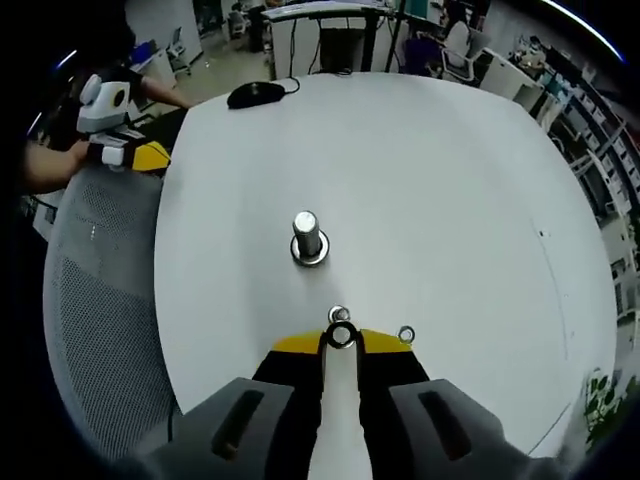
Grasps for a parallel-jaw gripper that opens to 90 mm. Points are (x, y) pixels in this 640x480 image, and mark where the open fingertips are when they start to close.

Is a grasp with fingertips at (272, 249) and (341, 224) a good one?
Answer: Yes

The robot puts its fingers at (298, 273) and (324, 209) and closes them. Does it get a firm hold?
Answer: Yes

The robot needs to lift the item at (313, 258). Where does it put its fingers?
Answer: [[285, 244], [331, 235]]

